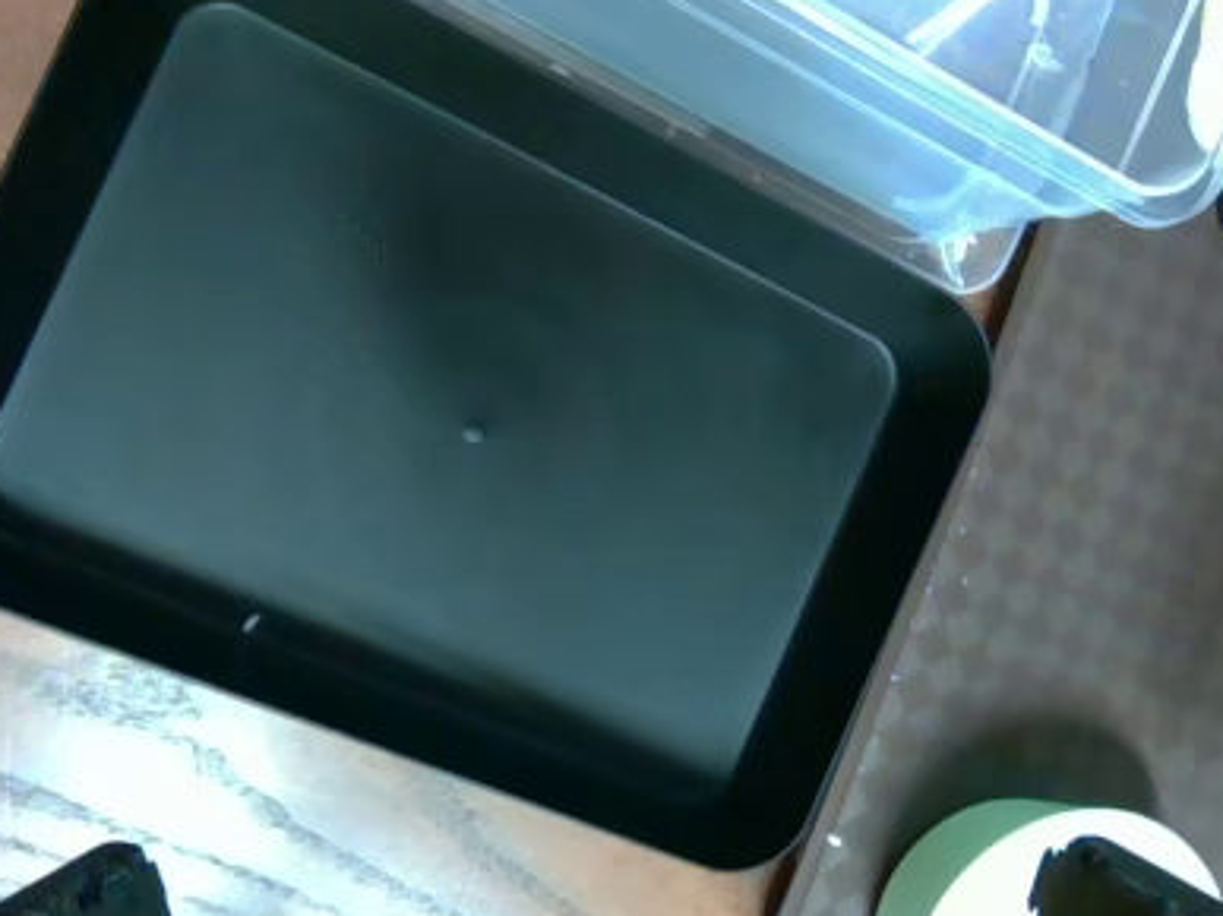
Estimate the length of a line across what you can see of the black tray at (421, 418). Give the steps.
Physical size ~ 20.2 cm
Opposite edges: (308, 715), (571, 92)
Size in pixels = sqrt((571 - 308)**2 + (715 - 92)**2) = 676 px
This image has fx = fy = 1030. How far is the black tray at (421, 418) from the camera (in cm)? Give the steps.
Distance = focal length * physical size / size in pixels = 1030 * 20.2 / 676 = 30.8 cm
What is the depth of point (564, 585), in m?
0.328
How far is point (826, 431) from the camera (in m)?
0.344
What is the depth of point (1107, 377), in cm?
36.4
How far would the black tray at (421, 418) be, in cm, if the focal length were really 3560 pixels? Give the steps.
Distance = focal length * physical size / size in pixels = 3560 * 20.2 / 676 = 106.4 cm
